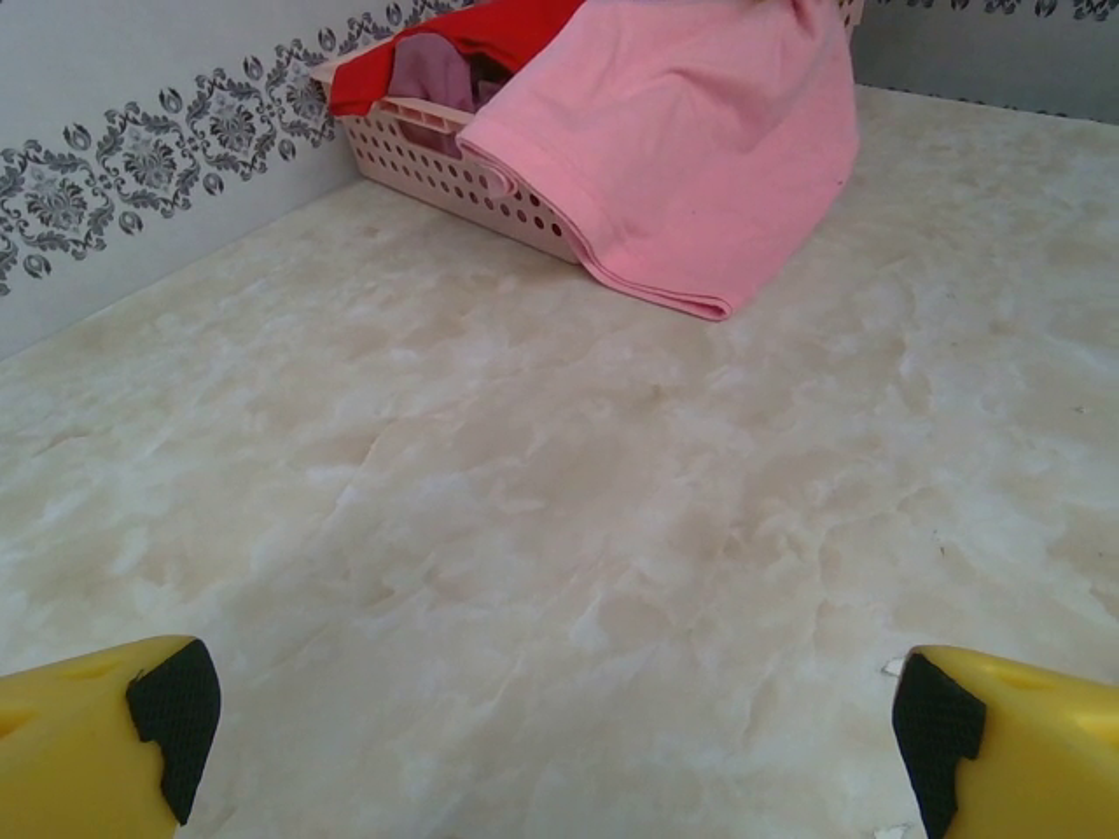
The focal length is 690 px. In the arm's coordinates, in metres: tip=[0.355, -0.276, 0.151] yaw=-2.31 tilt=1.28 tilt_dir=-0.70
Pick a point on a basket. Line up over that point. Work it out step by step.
Basket: pixel (457, 175)
Spot straight below the gripper: below the picture
Offset right in the picture: about -0.072 m
Offset up in the picture: about 0.377 m
Picture right, in the arm's axes = (cos(yaw), sin(yaw)) = (cos(-2.31), sin(-2.31)) = (-0.674, -0.739)
Picture up, in the arm's axes = (-sin(yaw), cos(yaw)) = (0.739, -0.674)
Move = offset right * picture right + offset up * picture up = -0.072 * (-0.674, -0.739) + 0.377 * (0.739, -0.674) = (0.327, -0.201) m
Target = tip + move = (0.355, -0.276) + (0.327, -0.201) = (0.682, -0.477) m
Distance to move = sqrt(0.327^2 + (-0.201)^2) = 0.384 m
Lined up before moving (within 0.02 m)? 0.384 >= 0.02, so no
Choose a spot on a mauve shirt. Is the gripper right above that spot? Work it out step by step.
Mauve shirt: pixel (429, 72)
Spot straight below the gripper: below the picture
Offset right in the picture: about -0.076 m
Offset up in the picture: about 0.382 m
Picture right, in the arm's axes = (cos(yaw), sin(yaw)) = (cos(-2.31), sin(-2.31)) = (-0.674, -0.739)
Picture up, in the arm's axes = (-sin(yaw), cos(yaw)) = (0.739, -0.674)
Move = offset right * picture right + offset up * picture up = -0.076 * (-0.674, -0.739) + 0.382 * (0.739, -0.674) = (0.334, -0.201) m
Target = tip + move = (0.355, -0.276) + (0.334, -0.201) = (0.689, -0.477) m
Distance to move = sqrt(0.334^2 + (-0.201)^2) = 0.390 m
Lined up (within 0.02 m)? 0.390 >= 0.02, so no
